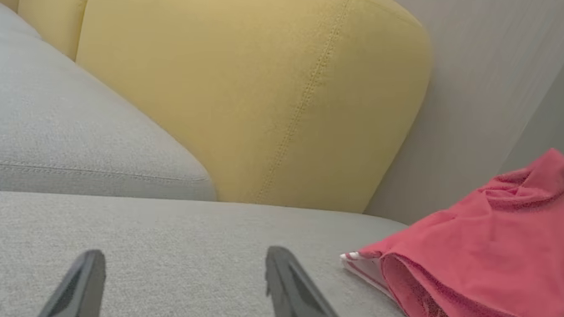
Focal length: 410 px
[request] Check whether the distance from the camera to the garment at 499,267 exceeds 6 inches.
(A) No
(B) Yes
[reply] (B)
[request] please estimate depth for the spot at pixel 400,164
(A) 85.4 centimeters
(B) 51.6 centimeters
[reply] (A)
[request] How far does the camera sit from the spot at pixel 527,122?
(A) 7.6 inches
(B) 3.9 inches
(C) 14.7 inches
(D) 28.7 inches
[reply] (D)
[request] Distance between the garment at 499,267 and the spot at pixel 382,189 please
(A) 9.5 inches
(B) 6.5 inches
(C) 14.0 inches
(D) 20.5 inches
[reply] (D)
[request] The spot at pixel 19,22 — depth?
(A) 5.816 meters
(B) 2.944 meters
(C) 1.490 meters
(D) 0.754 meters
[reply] (C)
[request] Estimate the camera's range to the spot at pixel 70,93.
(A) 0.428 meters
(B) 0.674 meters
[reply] (B)
